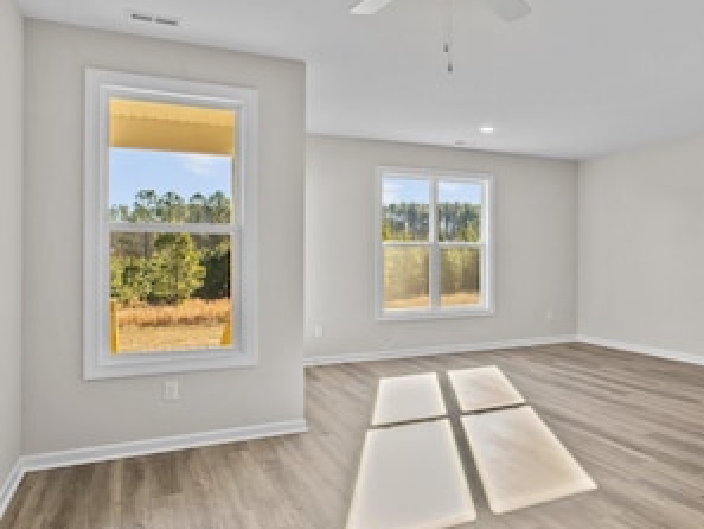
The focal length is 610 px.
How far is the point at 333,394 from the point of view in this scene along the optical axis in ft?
18.8

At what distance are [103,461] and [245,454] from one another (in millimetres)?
845

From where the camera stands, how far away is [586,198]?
835 cm

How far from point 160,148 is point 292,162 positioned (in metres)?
0.88

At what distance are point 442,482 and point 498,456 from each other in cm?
56

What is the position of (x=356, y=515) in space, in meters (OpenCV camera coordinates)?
(0.06, 1.26, 3.11)

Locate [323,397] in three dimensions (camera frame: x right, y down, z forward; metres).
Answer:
(-0.19, 1.20, 5.65)

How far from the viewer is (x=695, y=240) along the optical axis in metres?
6.56

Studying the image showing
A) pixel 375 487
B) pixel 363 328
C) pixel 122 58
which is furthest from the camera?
pixel 363 328

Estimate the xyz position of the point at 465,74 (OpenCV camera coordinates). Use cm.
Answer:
(93, -150, 468)

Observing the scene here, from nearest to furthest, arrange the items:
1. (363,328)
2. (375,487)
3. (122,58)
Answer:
(375,487), (122,58), (363,328)

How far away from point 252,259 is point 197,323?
0.58m

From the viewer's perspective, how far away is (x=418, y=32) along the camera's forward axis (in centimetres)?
384

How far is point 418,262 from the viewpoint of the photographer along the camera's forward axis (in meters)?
7.81

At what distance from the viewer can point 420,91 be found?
5.21 m

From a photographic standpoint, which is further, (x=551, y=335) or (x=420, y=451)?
(x=551, y=335)

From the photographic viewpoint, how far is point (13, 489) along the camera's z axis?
370 cm

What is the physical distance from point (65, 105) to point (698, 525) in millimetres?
4275

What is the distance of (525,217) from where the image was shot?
8240mm

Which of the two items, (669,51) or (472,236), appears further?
(472,236)

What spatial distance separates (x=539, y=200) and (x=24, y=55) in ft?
20.8

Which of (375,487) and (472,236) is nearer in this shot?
(375,487)

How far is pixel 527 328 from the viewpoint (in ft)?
27.1
